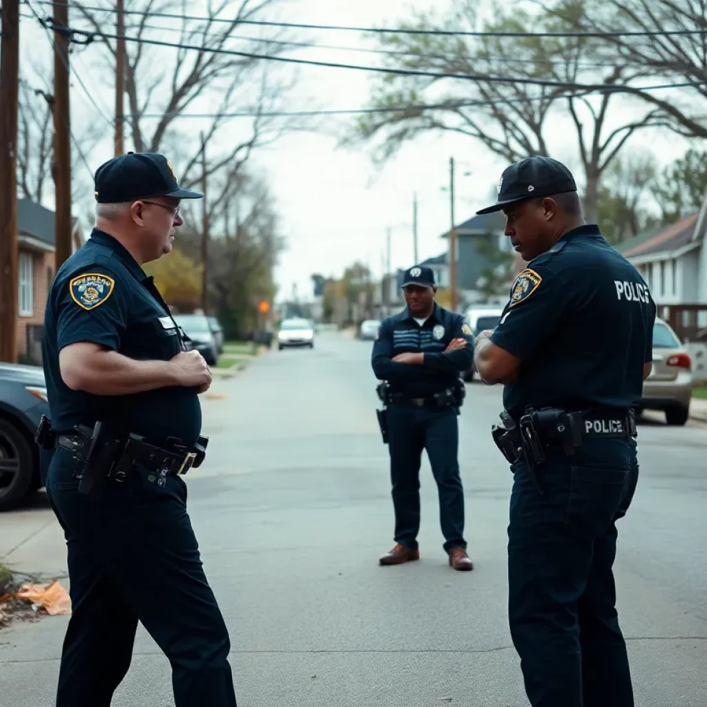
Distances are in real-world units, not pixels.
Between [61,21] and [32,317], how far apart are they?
54.3 ft

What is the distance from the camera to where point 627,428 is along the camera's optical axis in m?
3.85

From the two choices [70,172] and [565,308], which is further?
[70,172]

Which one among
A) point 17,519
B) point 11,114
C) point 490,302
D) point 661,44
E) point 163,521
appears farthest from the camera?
point 490,302

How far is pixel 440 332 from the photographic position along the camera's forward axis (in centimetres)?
755

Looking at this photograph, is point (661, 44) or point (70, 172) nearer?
point (70, 172)

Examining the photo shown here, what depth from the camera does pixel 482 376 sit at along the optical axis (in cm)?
385

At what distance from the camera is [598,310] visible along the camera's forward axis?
3729mm

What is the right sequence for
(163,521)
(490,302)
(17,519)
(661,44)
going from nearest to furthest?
(163,521) → (17,519) → (661,44) → (490,302)

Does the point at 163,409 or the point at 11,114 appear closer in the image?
the point at 163,409

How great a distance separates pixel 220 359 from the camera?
4356 centimetres

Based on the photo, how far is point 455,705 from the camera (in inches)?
183

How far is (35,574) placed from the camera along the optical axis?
23.6 ft

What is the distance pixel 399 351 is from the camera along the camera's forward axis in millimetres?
7602

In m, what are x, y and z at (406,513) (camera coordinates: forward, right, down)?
(7.44, 0.34, 1.03)

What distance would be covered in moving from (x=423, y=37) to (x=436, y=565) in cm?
2691

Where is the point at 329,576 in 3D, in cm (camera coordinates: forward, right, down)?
(708, -15, 137)

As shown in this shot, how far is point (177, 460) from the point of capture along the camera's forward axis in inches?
142

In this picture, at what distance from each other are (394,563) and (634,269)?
3.83 meters

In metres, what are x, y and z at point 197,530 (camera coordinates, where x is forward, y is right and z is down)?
(8.83, -1.20, 1.35)

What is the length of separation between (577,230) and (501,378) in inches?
22.1

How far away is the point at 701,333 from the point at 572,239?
24.6 meters

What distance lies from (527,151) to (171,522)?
35262 millimetres
